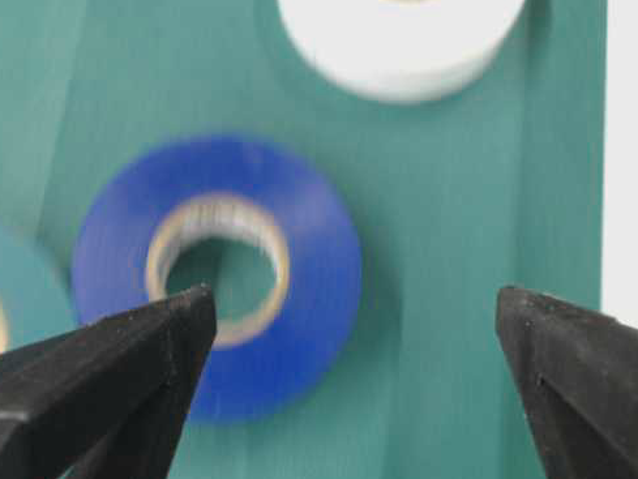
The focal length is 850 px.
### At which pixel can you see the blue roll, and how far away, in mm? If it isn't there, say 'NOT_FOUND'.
(325,261), 224 mm

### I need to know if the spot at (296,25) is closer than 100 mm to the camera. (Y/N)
N

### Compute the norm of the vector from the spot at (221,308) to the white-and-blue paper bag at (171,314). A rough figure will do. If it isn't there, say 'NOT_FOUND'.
NOT_FOUND

